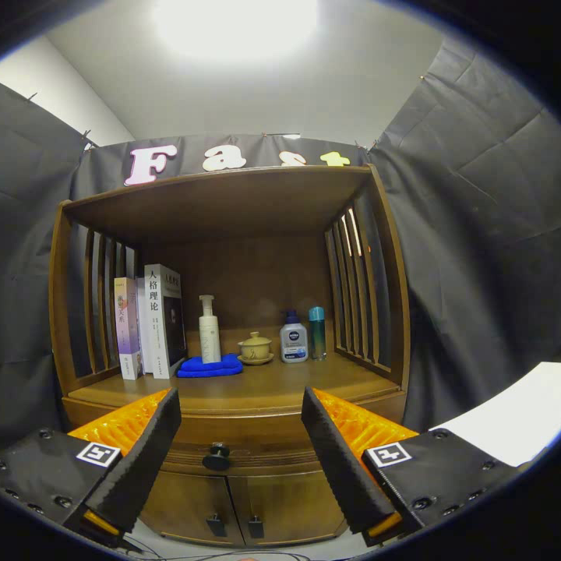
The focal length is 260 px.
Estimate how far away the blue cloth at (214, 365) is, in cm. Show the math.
True size ≈ 13.0 cm
Edges: (179, 369), (241, 363)
Size in the image = √((241 - 179)² + (369 - 363)²) = 62 px
Distance = focal length · true size / size in the image = 260 · 13.0 / 62 = 54.5 cm
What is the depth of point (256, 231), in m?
0.640
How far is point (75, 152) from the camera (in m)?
1.080
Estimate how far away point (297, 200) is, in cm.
46.2
